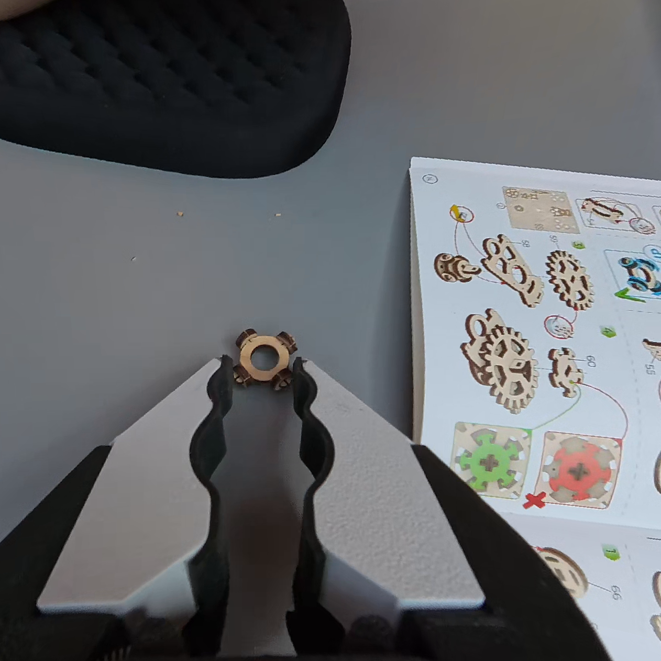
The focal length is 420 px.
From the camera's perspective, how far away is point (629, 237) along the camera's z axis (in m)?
0.200

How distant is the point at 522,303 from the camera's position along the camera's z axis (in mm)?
170

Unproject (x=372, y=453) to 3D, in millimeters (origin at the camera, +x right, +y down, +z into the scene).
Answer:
(8, 28, 91)

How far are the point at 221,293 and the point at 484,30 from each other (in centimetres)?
20.1

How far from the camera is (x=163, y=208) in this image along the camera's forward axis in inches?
7.27

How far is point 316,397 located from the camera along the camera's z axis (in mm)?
109

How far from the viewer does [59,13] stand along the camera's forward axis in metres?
0.201

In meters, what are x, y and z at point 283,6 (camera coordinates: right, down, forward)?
(-0.026, -0.143, 0.220)

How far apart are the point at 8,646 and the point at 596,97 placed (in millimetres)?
301

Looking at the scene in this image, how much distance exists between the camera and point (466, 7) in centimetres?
26.7

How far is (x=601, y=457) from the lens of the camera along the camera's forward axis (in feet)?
0.485

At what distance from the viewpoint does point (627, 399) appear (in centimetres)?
15.5

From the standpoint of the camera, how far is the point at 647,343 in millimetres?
167

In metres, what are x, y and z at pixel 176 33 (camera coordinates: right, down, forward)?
(-0.071, -0.127, 0.203)

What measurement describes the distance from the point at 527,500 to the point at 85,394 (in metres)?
0.160
